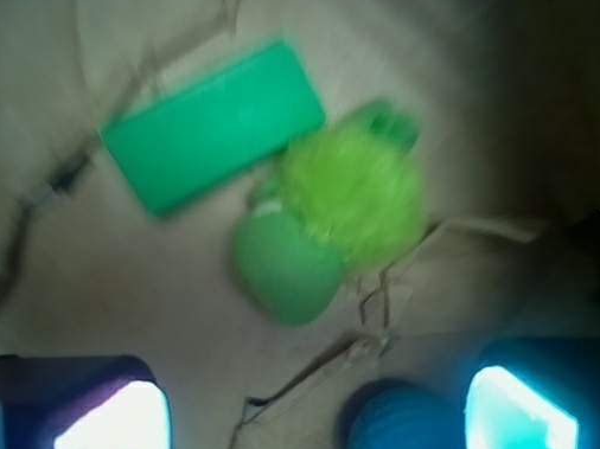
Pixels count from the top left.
**Question:** Need depth of the flat block at column 212, row 127 from the camera. Answer null if you can't see it.
**Answer:** 0.113 metres.

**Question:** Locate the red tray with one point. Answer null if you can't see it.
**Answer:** null

**Question:** Say how far the spot at column 26, row 65 is from the spot at column 59, row 7.
**Answer:** 0.021 metres.

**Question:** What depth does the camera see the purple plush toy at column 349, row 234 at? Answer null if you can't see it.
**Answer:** null

**Question:** the depth at the spot at column 344, row 102?
**Answer:** 0.133 metres.

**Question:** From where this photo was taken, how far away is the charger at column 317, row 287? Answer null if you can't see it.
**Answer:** null

